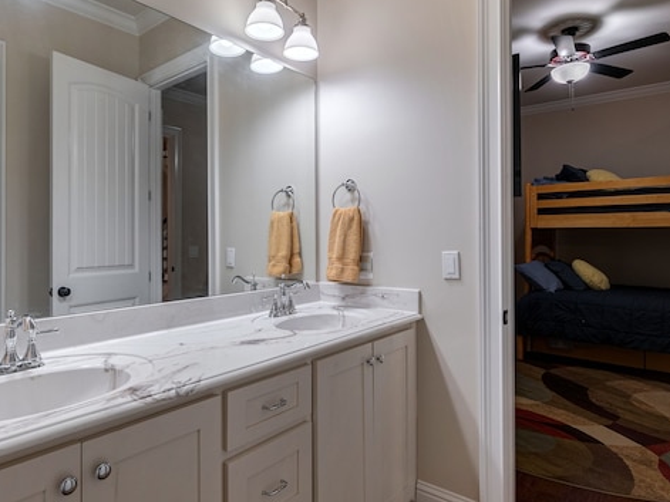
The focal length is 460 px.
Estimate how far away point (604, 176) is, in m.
4.199
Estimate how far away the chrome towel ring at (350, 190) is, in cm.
211.3
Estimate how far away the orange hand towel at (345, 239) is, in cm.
204.9
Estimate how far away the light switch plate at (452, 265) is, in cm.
179.3
